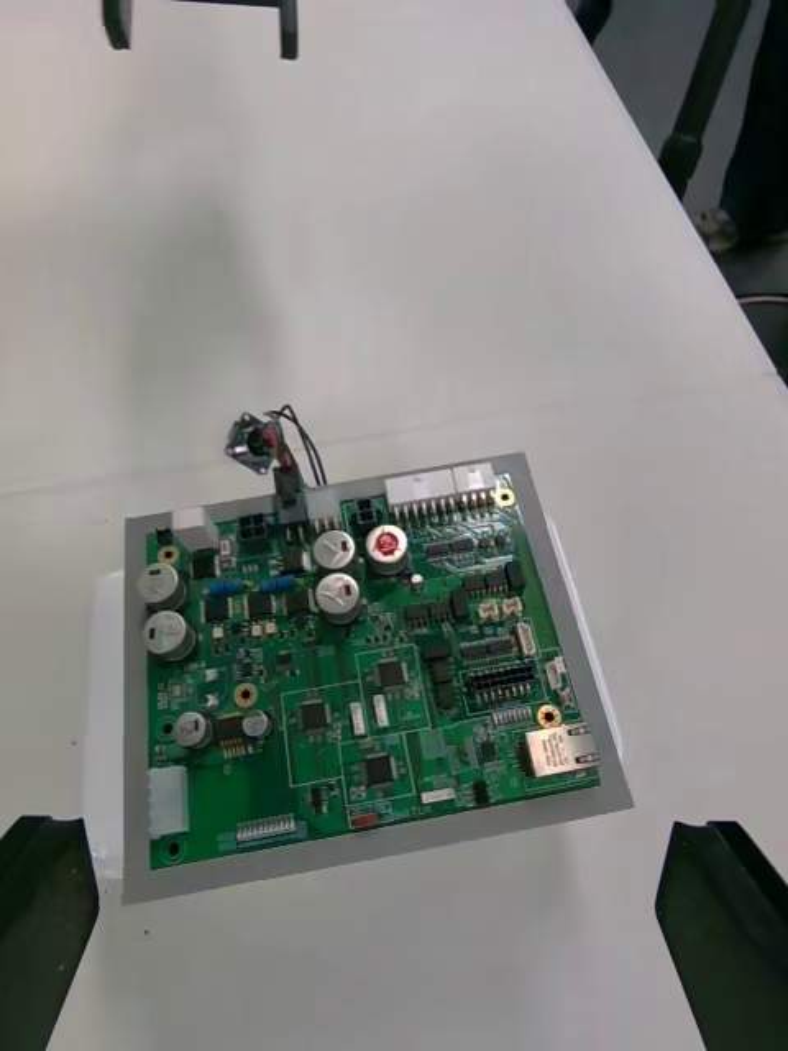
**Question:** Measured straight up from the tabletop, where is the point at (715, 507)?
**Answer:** About 0 mm

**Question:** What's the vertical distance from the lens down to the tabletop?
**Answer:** About 409 mm

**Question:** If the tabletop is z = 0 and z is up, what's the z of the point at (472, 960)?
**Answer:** About 0 mm

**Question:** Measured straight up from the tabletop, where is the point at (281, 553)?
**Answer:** About 147 mm

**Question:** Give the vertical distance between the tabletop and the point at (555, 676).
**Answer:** About 145 mm

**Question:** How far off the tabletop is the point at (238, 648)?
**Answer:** About 143 mm

